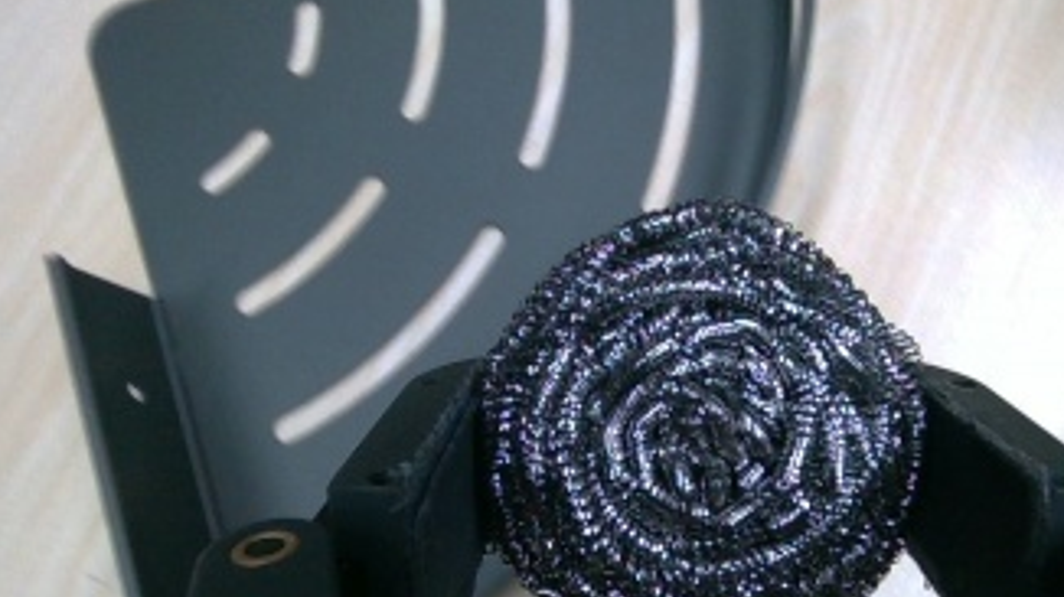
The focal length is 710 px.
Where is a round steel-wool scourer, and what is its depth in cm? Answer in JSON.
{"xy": [706, 409], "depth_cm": 6.9}
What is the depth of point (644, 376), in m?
0.070
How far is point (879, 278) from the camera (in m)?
0.204
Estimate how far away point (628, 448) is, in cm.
6.9
